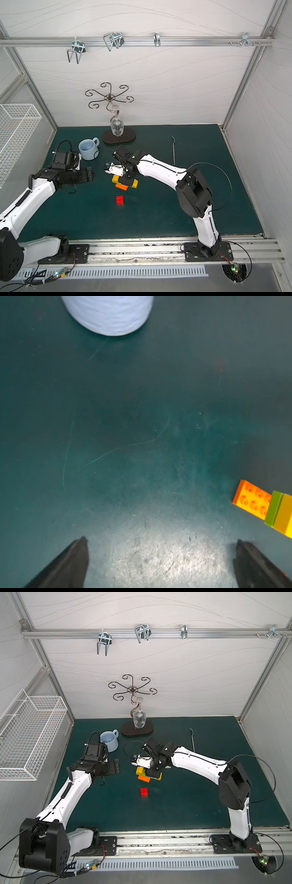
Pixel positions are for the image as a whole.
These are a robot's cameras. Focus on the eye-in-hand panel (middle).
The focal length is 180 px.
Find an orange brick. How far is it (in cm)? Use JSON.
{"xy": [252, 498], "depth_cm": 22.4}
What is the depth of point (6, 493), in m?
0.18
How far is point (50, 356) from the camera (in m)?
0.19
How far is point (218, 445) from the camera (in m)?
0.23
